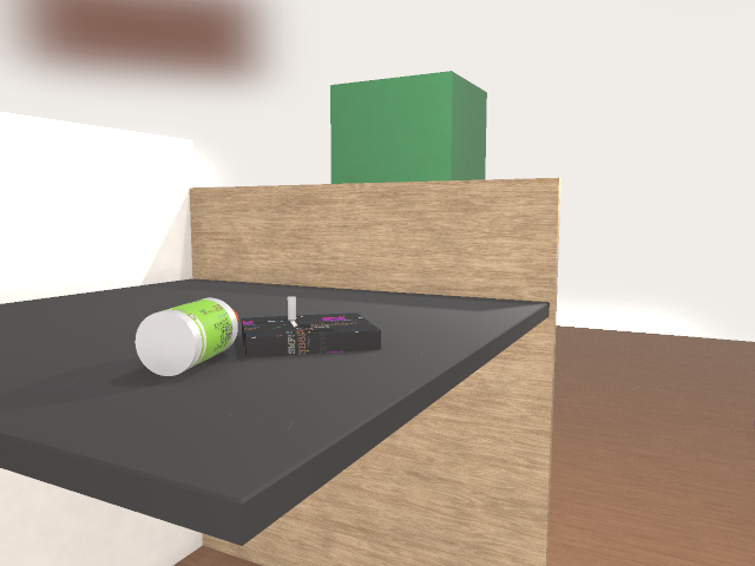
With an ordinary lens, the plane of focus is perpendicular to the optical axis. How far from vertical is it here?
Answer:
7 degrees
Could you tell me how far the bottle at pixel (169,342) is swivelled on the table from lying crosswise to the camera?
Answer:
79 degrees
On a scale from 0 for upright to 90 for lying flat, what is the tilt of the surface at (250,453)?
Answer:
90 degrees
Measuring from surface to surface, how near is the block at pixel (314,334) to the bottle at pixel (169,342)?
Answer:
0.8 centimeters
